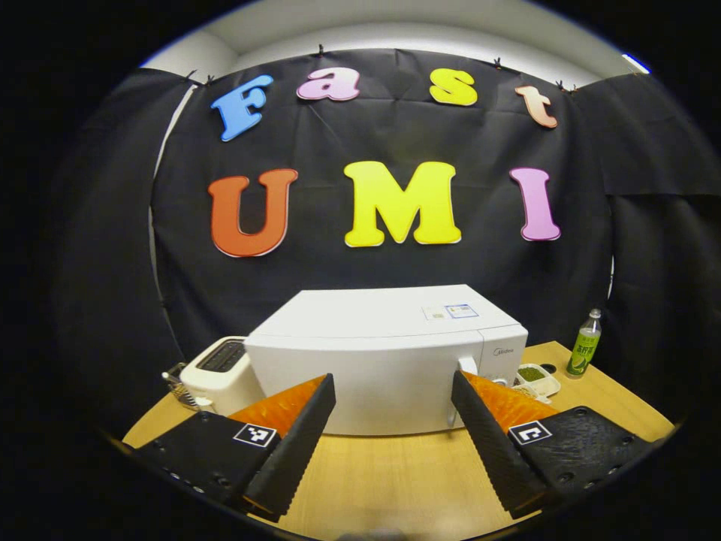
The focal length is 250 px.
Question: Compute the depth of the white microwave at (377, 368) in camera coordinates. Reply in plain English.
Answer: The white microwave at (377, 368) is at a depth of 11.3 in.

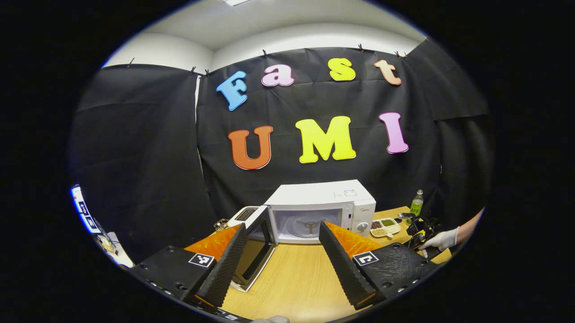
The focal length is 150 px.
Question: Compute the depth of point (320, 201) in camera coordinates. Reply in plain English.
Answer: Point (320, 201) is at a depth of 18.6 in.

